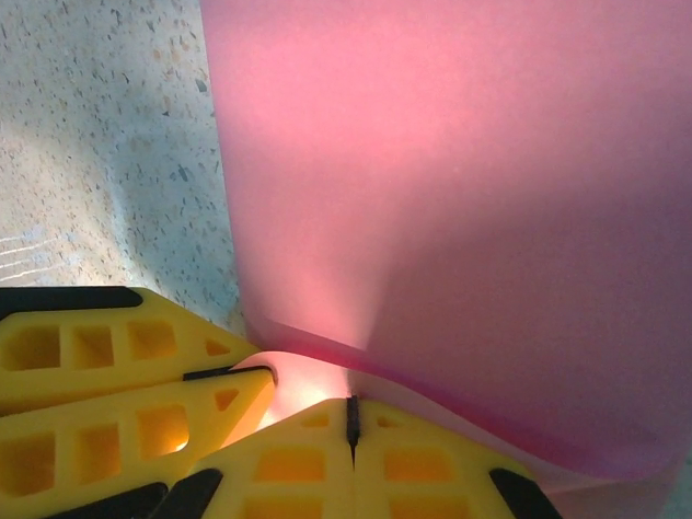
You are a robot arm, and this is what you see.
Q: What's nearer the camera in this picture, the point at (42, 232) or the point at (61, 27)?
A: The point at (61, 27) is closest.
Q: Find the distance between the point at (270, 116) and the camera. (Unit: m)
A: Its depth is about 0.088 metres.
Q: Guess how far the point at (335, 202) is from the lens. (Unit: m)
A: Around 0.083 metres.
Q: how much farther is the point at (84, 156) compared to the point at (458, 284)
(Unit: m)
A: I'd say 0.092 metres.
Q: How far does the camera sit from the point at (177, 343), in m?
A: 0.101 metres from the camera.
